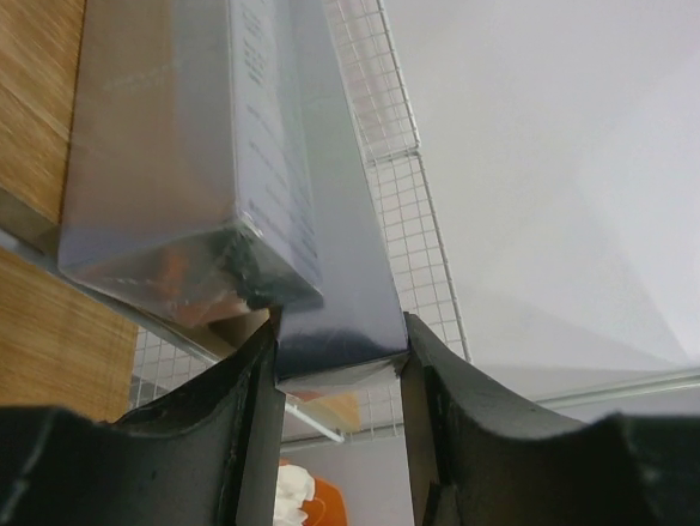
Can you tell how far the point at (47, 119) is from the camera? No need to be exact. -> 9 centimetres
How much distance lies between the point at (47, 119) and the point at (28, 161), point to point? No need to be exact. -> 1 centimetre
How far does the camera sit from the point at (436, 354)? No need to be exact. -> 11 centimetres
